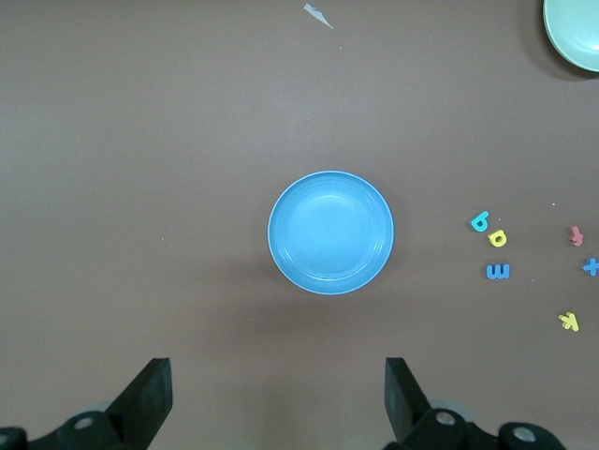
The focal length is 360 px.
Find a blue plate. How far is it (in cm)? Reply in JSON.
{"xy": [331, 220], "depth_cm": 58.7}
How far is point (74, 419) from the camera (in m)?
0.103
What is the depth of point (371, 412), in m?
0.639
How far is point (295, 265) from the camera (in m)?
0.592
